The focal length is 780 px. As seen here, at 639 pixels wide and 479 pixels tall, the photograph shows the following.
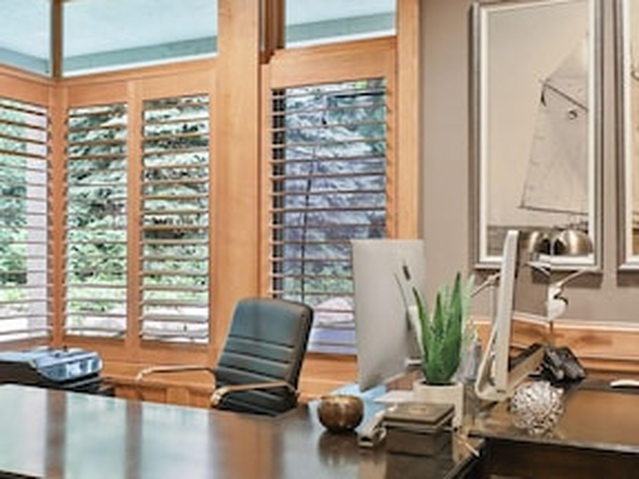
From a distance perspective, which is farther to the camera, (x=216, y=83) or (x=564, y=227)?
(x=216, y=83)

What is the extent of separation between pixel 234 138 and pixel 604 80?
1.76 metres

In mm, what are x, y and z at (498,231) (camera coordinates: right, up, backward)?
(774, 31, -3462)

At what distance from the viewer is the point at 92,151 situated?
14.4 ft

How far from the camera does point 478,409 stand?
2.41m

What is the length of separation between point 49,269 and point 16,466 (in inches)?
112

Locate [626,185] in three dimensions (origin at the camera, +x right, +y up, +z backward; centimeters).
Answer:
(125, 22, -326)

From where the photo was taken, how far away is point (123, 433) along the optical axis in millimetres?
2093

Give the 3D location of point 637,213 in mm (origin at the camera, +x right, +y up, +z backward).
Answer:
(1286, 101, -3247)

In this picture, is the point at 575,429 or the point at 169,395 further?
the point at 169,395

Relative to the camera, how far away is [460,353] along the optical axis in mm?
2198

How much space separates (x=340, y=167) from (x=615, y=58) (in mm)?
1276

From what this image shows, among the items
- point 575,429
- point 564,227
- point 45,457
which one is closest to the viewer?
point 45,457

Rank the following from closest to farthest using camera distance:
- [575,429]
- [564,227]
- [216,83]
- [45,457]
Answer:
[45,457], [575,429], [564,227], [216,83]

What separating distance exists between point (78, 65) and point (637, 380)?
133 inches

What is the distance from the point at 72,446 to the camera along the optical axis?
195 centimetres

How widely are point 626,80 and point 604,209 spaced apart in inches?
20.7

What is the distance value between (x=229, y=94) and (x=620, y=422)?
99.4 inches

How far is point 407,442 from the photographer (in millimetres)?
1908

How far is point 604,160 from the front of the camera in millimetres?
3300

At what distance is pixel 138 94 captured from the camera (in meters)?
4.27

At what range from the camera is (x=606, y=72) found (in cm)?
331

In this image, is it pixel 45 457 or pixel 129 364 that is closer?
pixel 45 457
